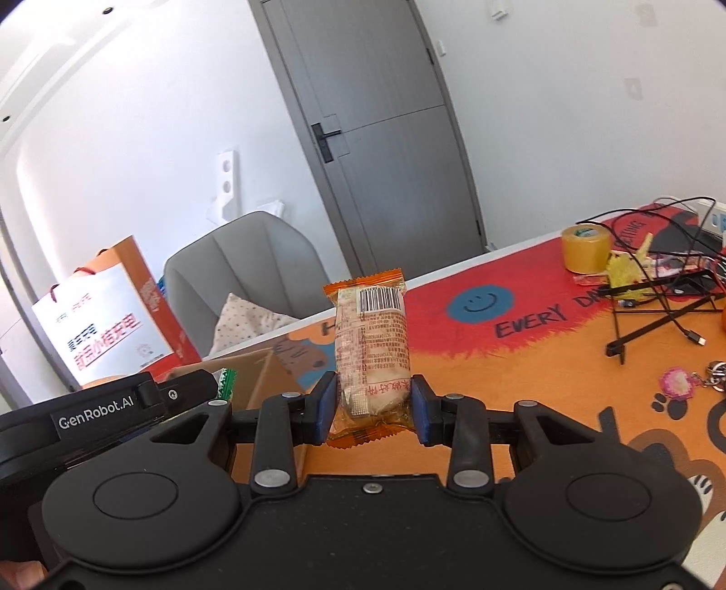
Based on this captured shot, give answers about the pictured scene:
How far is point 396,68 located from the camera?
5.080 ft

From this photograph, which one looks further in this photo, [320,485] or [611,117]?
[611,117]

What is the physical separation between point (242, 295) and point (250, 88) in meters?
1.297

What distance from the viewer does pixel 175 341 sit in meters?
0.475

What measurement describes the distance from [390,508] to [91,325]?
1.759ft

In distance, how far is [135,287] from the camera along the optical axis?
0.399 meters

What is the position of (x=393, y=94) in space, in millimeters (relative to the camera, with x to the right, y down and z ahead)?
(111, -1122, 1614)

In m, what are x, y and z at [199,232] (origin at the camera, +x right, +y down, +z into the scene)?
(-1.028, -0.399, 1.805)

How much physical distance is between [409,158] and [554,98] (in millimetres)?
1059

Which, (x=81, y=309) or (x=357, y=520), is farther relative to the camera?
(x=81, y=309)

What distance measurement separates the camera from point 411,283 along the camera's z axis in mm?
564

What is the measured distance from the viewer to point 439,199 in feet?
6.270

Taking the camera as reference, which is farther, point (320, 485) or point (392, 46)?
point (392, 46)

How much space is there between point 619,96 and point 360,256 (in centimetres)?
162.6

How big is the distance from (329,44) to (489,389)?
1887 millimetres

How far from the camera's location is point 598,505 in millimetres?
41

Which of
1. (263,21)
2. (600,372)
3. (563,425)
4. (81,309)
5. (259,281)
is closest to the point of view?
(563,425)

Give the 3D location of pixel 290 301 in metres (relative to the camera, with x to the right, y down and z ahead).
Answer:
(-0.247, 0.005, 1.002)

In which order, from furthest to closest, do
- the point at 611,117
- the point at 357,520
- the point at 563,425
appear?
the point at 611,117 > the point at 563,425 > the point at 357,520

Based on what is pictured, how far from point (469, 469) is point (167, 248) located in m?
2.202

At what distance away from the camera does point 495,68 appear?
3.412 feet

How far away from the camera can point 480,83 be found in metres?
1.219

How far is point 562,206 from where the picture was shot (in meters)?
1.047
